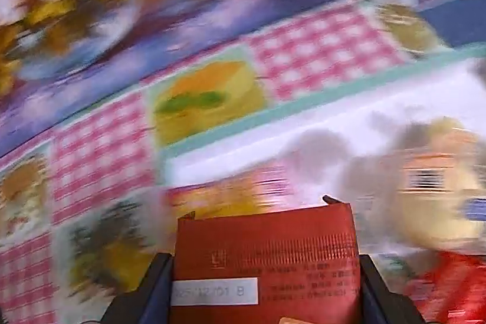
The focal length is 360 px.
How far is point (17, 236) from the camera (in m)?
0.316
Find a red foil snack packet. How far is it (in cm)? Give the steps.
Pixel: (276, 274)
Edges: (173, 280), (359, 267)
Size in pixels = sqrt((359 - 173)^2 + (280 - 267)^2) = 186 px
Physical size ≈ 5.5 cm
Depth = focal length * physical size / size in pixels = 360 * 5.5 / 186 = 10.6 cm
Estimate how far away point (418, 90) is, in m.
0.274
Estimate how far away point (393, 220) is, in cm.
19.5
